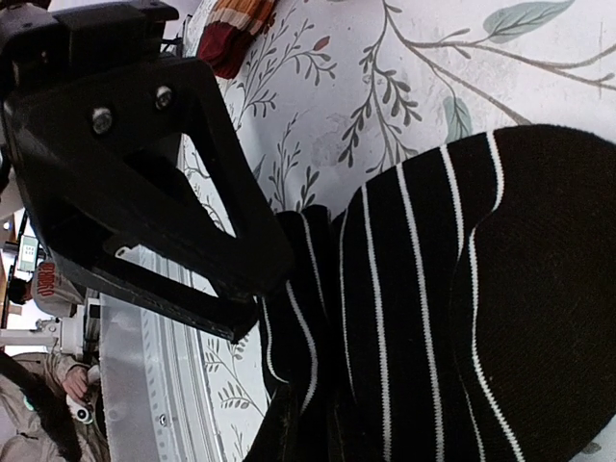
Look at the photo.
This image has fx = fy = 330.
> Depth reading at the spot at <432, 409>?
6.8cm.
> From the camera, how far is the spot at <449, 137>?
8.5cm.
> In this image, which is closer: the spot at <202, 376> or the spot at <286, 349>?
The spot at <286, 349>.
